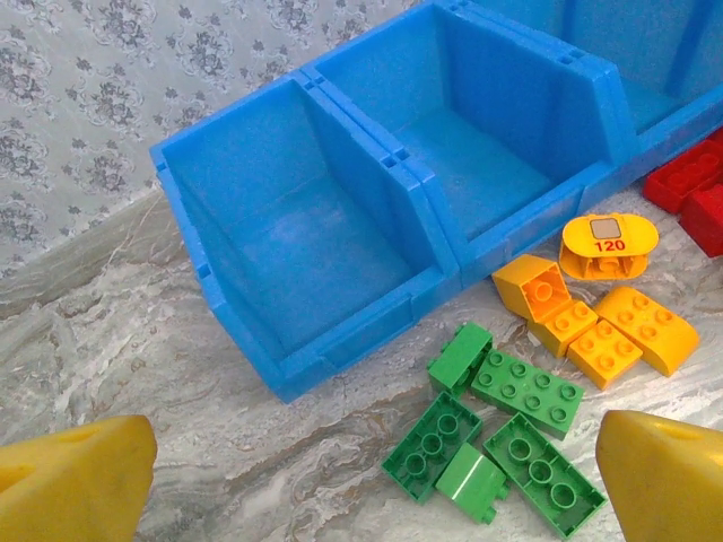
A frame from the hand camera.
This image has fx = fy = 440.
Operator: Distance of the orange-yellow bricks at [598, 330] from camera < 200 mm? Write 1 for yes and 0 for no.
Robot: 0
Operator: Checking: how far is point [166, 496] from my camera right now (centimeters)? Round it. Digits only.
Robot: 32
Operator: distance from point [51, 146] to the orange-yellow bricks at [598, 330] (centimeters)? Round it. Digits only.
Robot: 56
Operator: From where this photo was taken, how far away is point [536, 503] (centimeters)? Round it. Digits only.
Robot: 25
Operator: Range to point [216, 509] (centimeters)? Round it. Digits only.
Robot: 31
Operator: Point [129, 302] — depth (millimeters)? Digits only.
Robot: 442
